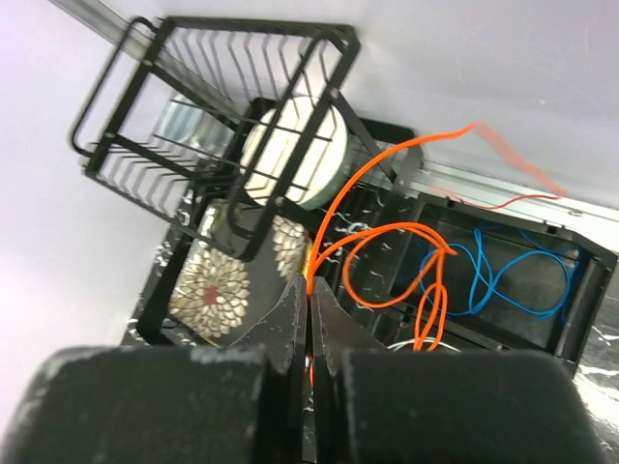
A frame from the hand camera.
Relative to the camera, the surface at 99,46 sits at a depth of 503 mm.
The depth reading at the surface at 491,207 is 459 mm.
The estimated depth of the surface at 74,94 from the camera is 499 mm.
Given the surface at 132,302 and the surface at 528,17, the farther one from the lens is the surface at 132,302.
